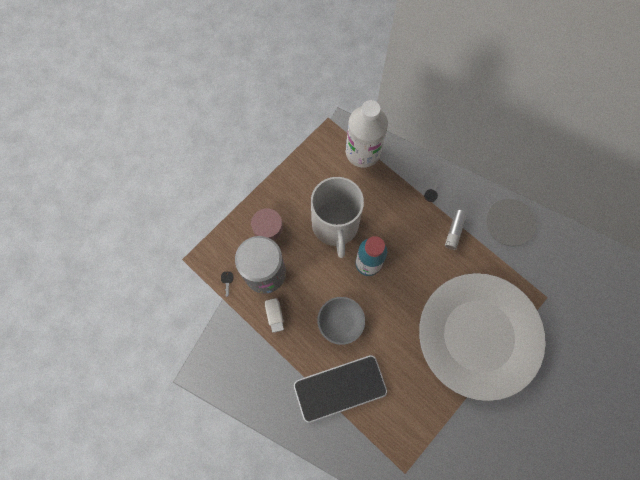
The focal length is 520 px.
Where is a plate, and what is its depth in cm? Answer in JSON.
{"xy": [482, 337], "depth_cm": 88.6}
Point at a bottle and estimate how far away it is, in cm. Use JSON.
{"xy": [366, 134], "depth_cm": 86.8}
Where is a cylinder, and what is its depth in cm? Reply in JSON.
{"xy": [267, 224], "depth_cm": 91.9}
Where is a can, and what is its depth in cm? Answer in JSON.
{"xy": [261, 264], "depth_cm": 81.3}
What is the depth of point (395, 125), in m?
1.545
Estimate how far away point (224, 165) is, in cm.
168.3
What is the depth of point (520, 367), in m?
0.865
